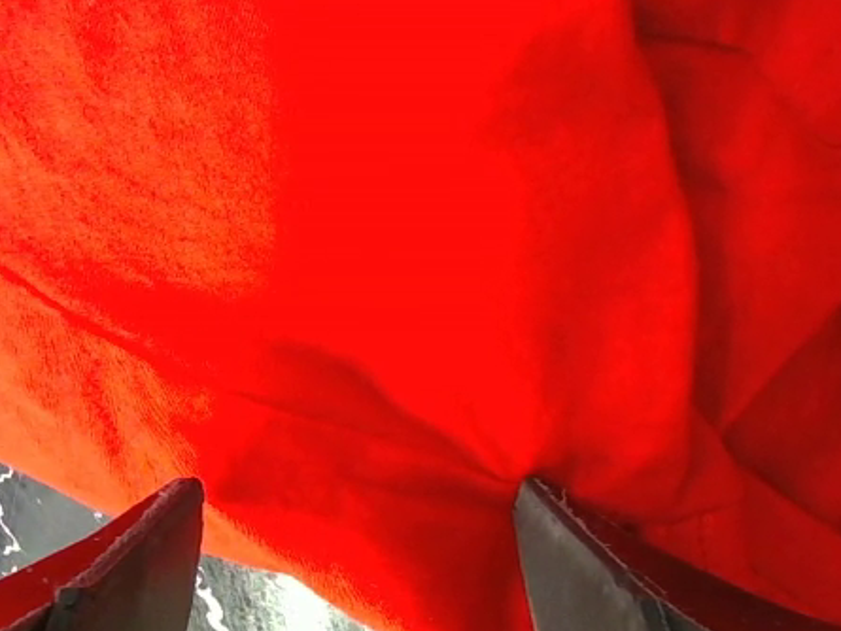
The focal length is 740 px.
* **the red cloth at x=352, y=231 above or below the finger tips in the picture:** above
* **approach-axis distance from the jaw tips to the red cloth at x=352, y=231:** 2.5 cm
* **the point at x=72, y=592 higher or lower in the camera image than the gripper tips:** lower
